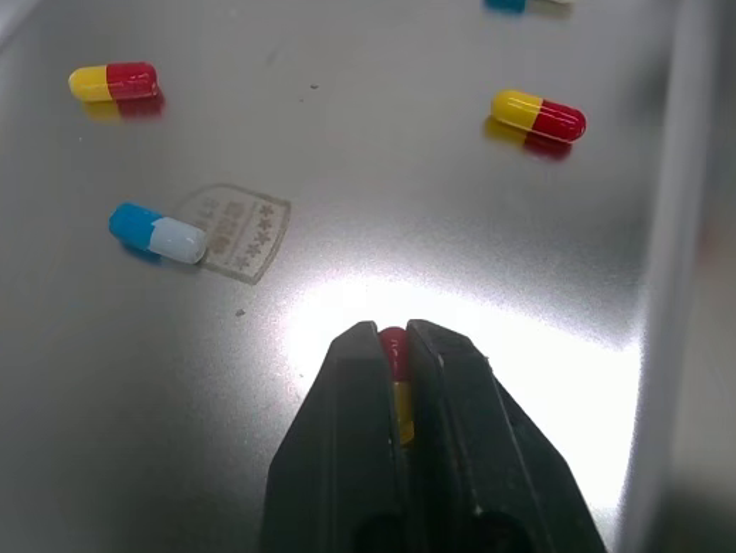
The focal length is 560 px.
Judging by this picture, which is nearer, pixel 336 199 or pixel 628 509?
pixel 628 509

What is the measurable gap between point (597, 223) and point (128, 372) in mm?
100

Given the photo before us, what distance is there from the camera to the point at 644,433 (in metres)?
0.10

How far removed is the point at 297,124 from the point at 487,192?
1.79 inches

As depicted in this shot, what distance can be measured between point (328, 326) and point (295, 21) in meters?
0.08

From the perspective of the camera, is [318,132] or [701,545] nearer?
[701,545]

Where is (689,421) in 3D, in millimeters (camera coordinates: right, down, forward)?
(57, 26, 99)

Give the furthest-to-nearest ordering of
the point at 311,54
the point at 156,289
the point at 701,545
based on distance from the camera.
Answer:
the point at 311,54 → the point at 156,289 → the point at 701,545

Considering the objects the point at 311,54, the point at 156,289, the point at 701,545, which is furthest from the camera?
the point at 311,54

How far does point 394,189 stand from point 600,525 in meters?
0.07

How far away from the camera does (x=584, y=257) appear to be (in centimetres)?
11.7

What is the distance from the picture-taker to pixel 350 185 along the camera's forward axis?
4.78 inches

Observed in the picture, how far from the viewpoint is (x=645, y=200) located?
123mm

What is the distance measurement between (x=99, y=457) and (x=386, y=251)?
6.6 cm

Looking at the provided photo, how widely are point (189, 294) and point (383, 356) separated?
4.6cm

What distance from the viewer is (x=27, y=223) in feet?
0.38

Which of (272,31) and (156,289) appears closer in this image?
(156,289)

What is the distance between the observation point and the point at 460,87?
0.440ft

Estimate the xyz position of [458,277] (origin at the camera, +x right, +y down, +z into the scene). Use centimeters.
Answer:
(1.8, 0.0, 11.3)

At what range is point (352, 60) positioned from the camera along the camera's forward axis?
0.14 metres

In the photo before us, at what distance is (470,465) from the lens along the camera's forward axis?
6.4cm

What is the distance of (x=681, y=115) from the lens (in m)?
0.13

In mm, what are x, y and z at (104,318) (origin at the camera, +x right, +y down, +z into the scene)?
(-52, 8, 107)
